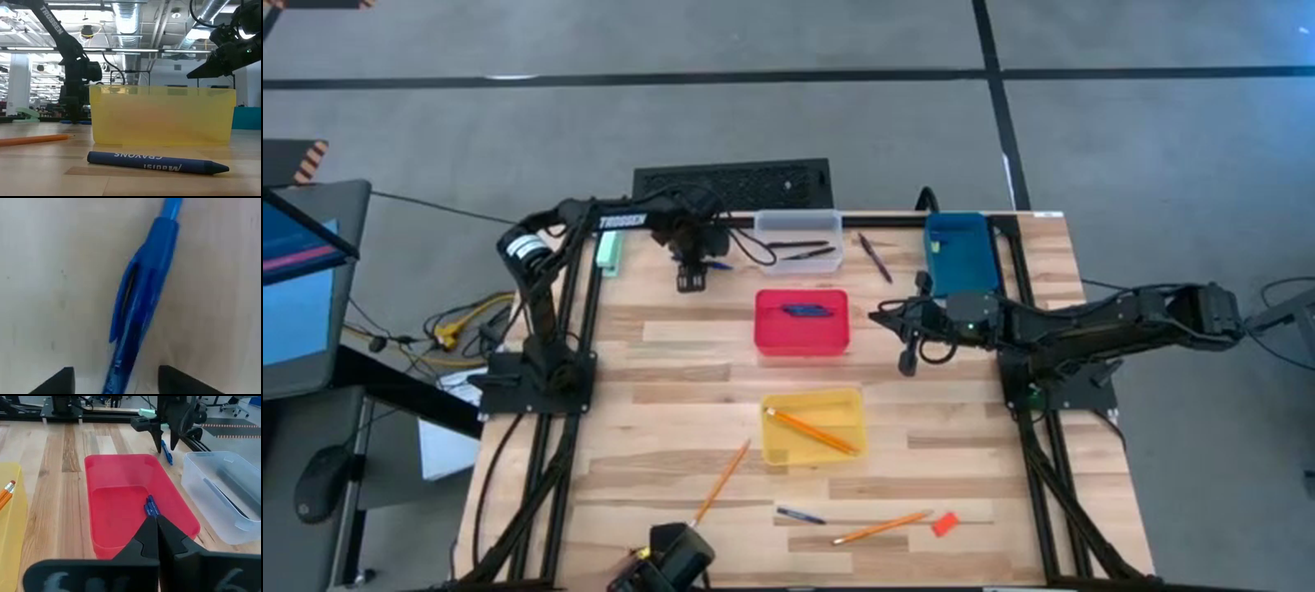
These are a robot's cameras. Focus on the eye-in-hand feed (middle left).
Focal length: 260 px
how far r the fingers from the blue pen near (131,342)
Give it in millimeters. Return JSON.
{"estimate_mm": 20}
